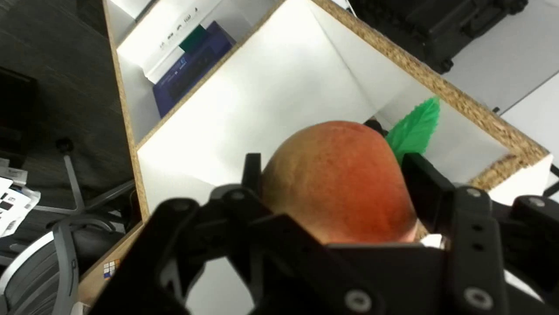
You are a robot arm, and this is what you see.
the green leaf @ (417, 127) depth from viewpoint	162 millimetres
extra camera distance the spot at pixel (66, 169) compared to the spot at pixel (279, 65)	1094 millimetres
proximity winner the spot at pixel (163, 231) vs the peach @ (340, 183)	the spot at pixel (163, 231)
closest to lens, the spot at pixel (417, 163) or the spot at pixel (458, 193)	the spot at pixel (458, 193)
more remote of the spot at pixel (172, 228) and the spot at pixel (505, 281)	the spot at pixel (172, 228)
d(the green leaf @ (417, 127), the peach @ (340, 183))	58 millimetres
